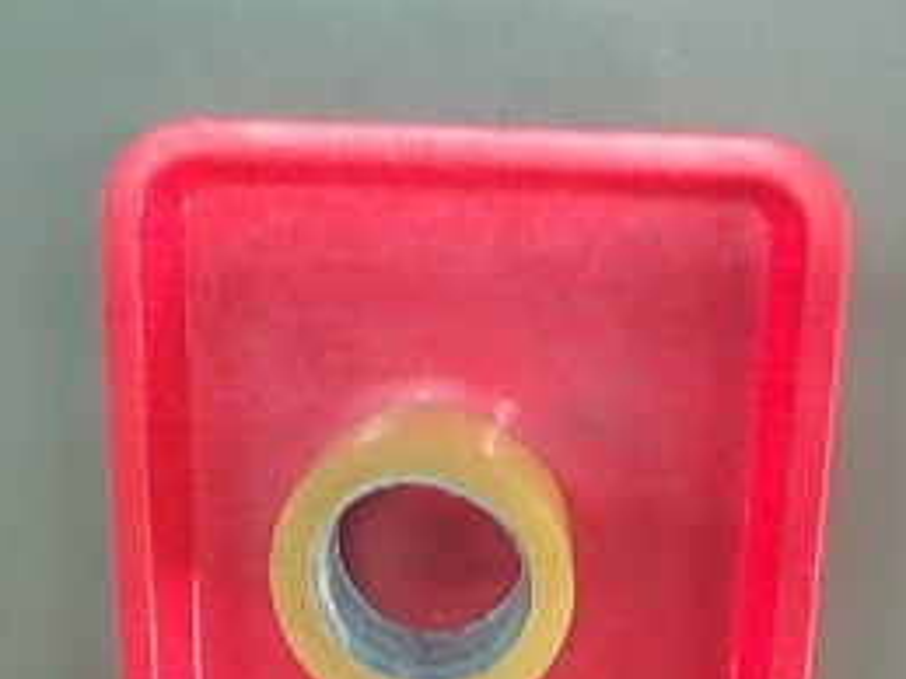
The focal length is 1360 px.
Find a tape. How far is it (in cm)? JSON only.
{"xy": [411, 677], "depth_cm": 50.8}
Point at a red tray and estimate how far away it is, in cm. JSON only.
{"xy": [613, 299], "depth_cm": 51.2}
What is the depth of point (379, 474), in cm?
48.1
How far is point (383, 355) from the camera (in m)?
0.521
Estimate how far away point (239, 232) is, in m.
0.510
